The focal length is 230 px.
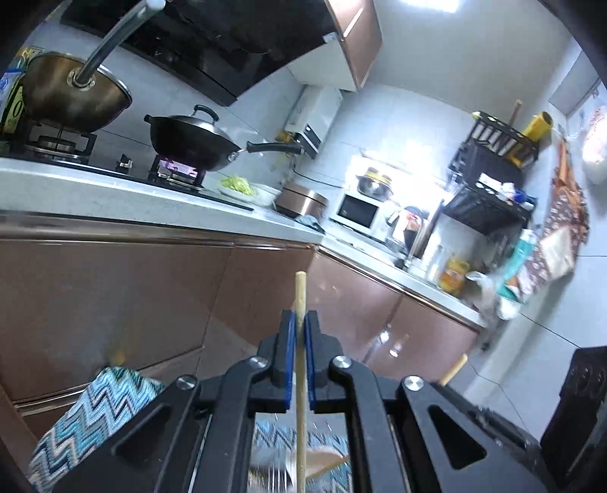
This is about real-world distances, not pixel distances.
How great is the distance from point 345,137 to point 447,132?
2.630 feet

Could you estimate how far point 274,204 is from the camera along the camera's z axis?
146.9 cm

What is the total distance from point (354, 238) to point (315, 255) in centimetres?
56.7

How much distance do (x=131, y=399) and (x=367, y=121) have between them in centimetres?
197.2

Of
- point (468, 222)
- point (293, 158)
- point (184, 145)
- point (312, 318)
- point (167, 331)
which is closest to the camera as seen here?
point (312, 318)

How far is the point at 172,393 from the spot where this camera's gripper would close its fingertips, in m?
0.084

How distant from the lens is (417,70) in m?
1.113

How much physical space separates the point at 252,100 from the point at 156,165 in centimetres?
74.6

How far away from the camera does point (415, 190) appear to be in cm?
143.3

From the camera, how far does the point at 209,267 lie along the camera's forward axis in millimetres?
488

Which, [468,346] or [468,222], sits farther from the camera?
[468,222]

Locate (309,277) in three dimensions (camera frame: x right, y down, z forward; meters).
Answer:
(0.046, 0.104, 1.112)

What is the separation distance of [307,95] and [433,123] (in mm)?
959

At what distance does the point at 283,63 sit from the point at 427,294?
3.827 feet

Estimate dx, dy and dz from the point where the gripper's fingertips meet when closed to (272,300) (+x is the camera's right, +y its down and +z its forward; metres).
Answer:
(-0.108, 0.144, 0.783)

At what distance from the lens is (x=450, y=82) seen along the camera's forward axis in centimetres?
102.7

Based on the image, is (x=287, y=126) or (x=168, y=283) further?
(x=287, y=126)

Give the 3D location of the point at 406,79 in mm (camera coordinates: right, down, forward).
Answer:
(818, -1356, 1274)

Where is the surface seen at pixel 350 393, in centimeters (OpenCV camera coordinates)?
(1.7, 4.5, 6.6)

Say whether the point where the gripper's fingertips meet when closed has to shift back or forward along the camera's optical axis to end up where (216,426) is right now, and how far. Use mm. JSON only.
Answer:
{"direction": "back", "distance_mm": 82}

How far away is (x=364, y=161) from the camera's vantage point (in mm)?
1554

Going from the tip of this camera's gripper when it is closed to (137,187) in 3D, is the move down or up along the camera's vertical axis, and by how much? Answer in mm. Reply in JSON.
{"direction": "up", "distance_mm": 137}

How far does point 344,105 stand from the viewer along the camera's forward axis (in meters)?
1.578

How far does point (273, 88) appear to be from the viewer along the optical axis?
1074 mm

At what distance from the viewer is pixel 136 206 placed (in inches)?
10.46

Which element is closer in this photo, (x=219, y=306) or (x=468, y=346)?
(x=219, y=306)

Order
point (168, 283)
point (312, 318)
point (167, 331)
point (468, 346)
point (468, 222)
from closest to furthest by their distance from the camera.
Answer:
point (312, 318), point (168, 283), point (167, 331), point (468, 346), point (468, 222)
